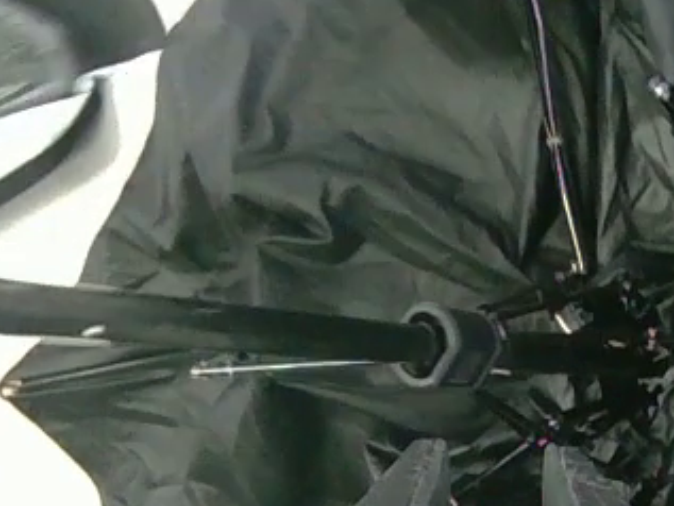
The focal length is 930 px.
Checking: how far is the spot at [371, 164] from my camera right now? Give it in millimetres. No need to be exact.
It's 379 mm away.
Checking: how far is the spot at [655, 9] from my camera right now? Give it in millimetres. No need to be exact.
It's 249 mm away.
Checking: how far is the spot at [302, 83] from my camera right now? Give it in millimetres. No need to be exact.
It's 391 mm away.
